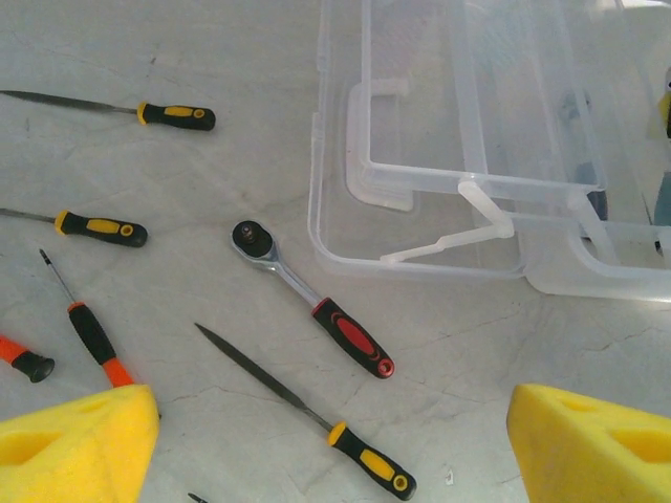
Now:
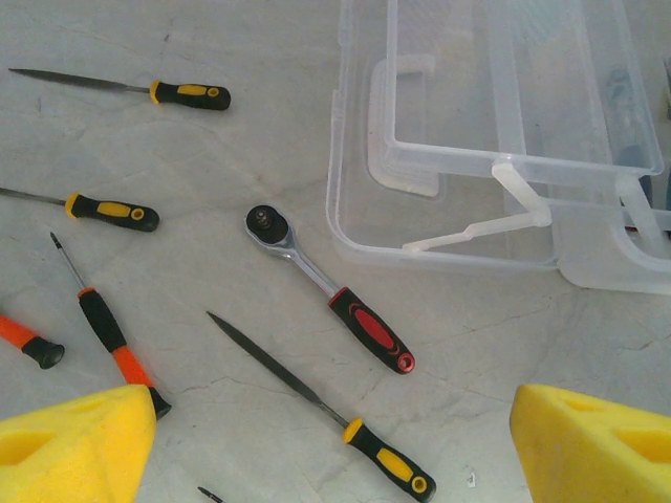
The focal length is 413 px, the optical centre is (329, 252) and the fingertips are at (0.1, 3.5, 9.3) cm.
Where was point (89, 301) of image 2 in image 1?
[79, 315]
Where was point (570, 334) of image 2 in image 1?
[538, 338]
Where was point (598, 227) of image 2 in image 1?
[557, 238]
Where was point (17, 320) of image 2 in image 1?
[6, 335]
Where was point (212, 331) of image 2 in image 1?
[200, 342]
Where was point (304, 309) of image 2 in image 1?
[289, 319]
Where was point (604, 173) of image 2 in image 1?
[556, 190]
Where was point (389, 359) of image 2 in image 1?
[370, 365]
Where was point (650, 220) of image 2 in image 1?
[601, 231]
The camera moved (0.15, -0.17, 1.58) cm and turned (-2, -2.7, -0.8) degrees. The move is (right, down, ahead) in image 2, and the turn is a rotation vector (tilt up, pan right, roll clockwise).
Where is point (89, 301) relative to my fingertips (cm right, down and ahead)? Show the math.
In image 1: (79, 315)
Lens distortion: small
With the camera's turn undone = (79, 315) rotated by (2, 2.7, 0.8) degrees = (105, 296)
Parallax in x = 105 - 89 = 16 px
Pixels from centre = 105 - 329 = -224 px
Depth = (focal length · move right - pixels from centre · move ahead) / parallax = (413 · 0.15 - (-224) · 1.58) / 16 = (61.95 - (-353.92)) / 16 = 415.87 / 16 = 26.0 cm
Right of the camera ≈ -15.3 cm
Down from the camera ≈ 3.1 cm
From the fingertips = (right, down, depth) - fingertips = (-15.3, 3.1, 26.0) - (0.1, 3.5, 9.3) = (-15.4, -0.4, 16.7) cm
If I closed now, would that point be between the fingertips? no
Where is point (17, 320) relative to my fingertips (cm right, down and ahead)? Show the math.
In image 1: (6, 335)
Lens distortion: small
With the camera's turn undone = (6, 335) rotated by (2, 2.7, 0.8) degrees = (37, 313)
Parallax in x = 37 - 17 = 20 px
Pixels from centre = 37 - 329 = -292 px
Depth = (focal length · move right - pixels from centre · move ahead) / parallax = (413 · 0.15 - (-292) · 1.58) / 20 = (61.95 - (-461.36)) / 20 = 523.31 / 20 = 26.2 cm
Right of the camera ≈ -20.1 cm
Down from the camera ≈ 4.3 cm
From the fingertips = (right, down, depth) - fingertips = (-20.1, 4.3, 26.2) - (0.1, 3.5, 9.3) = (-20.2, 0.8, 16.9) cm
If I closed now, would that point be between the fingertips? no
